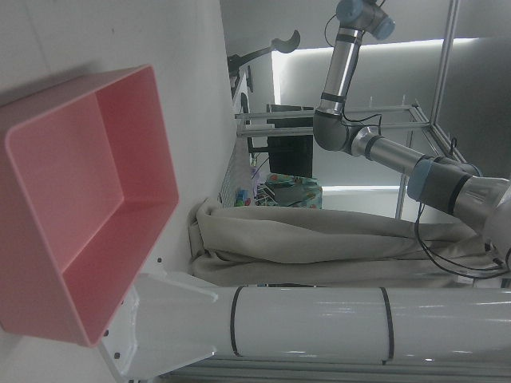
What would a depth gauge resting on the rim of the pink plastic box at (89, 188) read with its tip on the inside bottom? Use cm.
10
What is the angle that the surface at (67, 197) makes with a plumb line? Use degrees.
90
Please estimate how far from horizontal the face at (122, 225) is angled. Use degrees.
88
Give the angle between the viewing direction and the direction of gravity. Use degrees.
83
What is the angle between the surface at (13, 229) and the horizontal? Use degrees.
87
